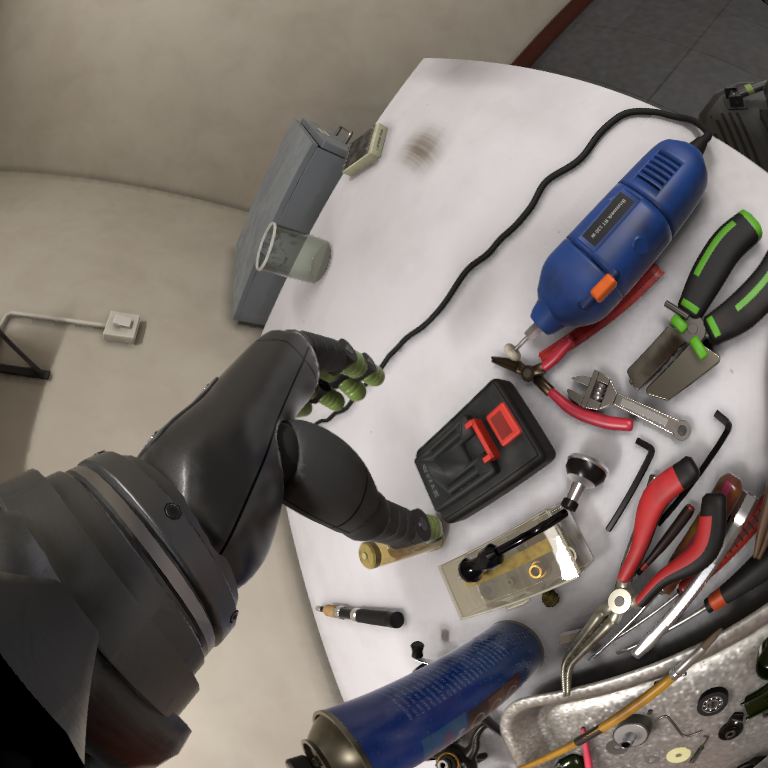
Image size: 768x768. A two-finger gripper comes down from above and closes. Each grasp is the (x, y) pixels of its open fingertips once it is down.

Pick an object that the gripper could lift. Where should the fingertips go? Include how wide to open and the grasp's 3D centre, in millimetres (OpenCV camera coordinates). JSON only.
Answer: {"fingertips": [[357, 599], [364, 626]], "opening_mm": 38, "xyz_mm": [-29, 290, 351]}

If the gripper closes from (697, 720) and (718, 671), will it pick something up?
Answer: Yes

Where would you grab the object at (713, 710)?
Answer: [[699, 723], [728, 668]]

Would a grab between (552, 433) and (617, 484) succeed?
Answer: No

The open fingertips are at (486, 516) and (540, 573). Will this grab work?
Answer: Yes

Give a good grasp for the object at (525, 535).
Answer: [[511, 501], [552, 565]]

